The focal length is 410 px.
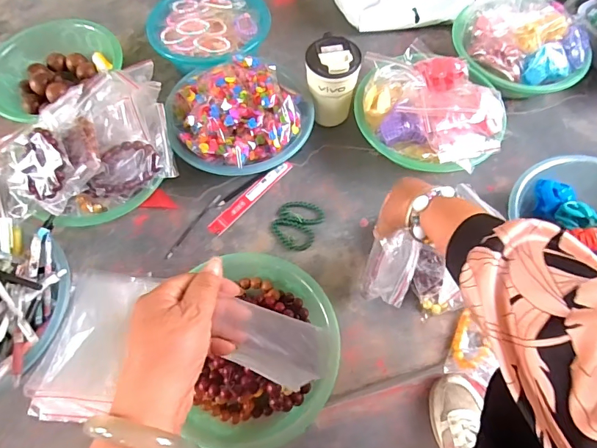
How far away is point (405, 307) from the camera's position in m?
0.60

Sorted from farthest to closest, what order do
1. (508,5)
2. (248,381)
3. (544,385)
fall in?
(508,5)
(248,381)
(544,385)

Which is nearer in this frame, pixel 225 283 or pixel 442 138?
pixel 225 283

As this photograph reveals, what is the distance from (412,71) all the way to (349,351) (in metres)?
0.45

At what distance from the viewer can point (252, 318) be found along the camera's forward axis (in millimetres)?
339

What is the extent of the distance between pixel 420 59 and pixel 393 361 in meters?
0.50

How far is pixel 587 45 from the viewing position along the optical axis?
72.0cm

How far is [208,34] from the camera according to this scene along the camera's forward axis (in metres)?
0.74

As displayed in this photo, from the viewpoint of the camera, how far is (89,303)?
1.911 ft

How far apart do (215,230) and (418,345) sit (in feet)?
1.15

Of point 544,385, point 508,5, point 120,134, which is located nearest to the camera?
point 544,385

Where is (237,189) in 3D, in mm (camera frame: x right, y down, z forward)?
(-103, -57, 690)

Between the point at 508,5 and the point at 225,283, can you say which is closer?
the point at 225,283

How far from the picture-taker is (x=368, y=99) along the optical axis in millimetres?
639

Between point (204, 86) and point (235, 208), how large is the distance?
0.20 meters

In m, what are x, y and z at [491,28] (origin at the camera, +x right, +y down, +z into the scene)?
(0.345, -0.350, 0.732)

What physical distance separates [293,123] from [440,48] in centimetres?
41.7

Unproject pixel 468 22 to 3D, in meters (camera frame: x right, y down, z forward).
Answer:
(0.318, -0.378, 0.768)

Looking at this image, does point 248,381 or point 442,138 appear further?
point 442,138

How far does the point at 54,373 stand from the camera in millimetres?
526

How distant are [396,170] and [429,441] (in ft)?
1.50

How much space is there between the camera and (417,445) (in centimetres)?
68.7

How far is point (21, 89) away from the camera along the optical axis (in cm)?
74.7
